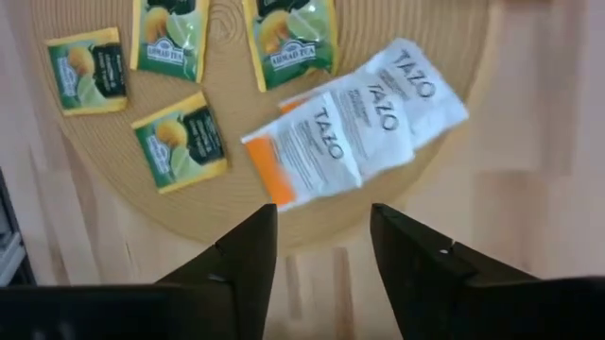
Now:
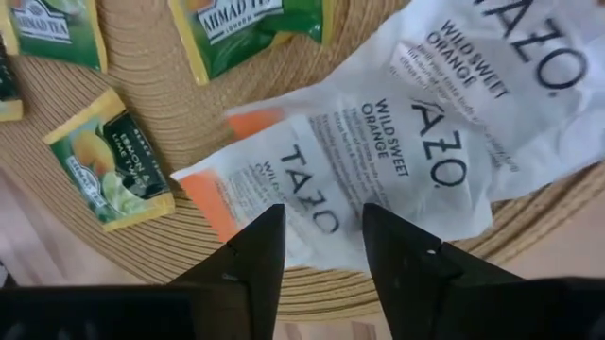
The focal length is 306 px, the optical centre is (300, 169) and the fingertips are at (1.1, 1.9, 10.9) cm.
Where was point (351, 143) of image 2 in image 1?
[347, 108]
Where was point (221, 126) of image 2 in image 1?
[268, 115]
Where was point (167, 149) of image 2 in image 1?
[227, 131]
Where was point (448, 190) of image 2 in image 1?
[389, 133]
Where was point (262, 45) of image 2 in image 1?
[300, 73]
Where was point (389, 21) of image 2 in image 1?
[360, 68]
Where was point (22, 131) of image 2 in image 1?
[114, 120]
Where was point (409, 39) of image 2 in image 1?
[369, 73]
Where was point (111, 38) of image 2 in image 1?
[207, 65]
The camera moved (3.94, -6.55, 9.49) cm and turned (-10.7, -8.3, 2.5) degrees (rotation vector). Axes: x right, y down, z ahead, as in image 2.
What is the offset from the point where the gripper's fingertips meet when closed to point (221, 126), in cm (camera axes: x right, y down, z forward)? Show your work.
In image 1: (268, 115)
Lens distortion: small
With the camera's turn undone = (268, 115) rotated by (10.7, 8.3, -2.5) degrees = (308, 54)
Shift in x = 308 − 221 = 87 px
Pixels from centre = 308 − 300 = 8 px
Depth = (focal length × move right − pixels from centre × move ahead) / shift = (306 × 3.94 − 8 × 9.49) / 87 = (1205.64 − 75.92) / 87 = 1129.72 / 87 = 13.0 cm
Right of the camera = (x − centre x) × depth / focal length = (221 − 300) × 13.0 / 306 = -3.4 cm
Down from the camera = (y − centre y) × depth / focal length = (126 − 169) × 13.0 / 306 = -1.8 cm
From the fingertips = (right, down, depth) − fingertips = (-3.4, -1.8, 13.0) − (1.1, 1.9, 10.9) = (-4.5, -3.7, 2.1) cm
Would the fingertips close on that exact spot? no
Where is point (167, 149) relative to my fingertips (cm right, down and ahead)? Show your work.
In image 1: (227, 131)
Lens distortion: small
With the camera's turn undone = (227, 131) rotated by (10.7, 8.3, -2.5) degrees = (268, 75)
Shift in x = 268 − 167 = 101 px
Pixels from centre = 268 − 300 = -32 px
Depth = (focal length × move right − pixels from centre × move ahead) / shift = (306 × 3.94 − (-32) × 9.49) / 101 = (1205.64 − (-303.68)) / 101 = 1509.32 / 101 = 14.9 cm
Right of the camera = (x − centre x) × depth / focal length = (167 − 300) × 14.9 / 306 = -6.5 cm
Down from the camera = (y − centre y) × depth / focal length = (149 − 169) × 14.9 / 306 = -1.0 cm
From the fingertips = (right, down, depth) − fingertips = (-6.5, -1.0, 14.9) − (1.1, 1.9, 10.9) = (-7.6, -2.9, 4.0) cm
Would the fingertips close on that exact spot? no
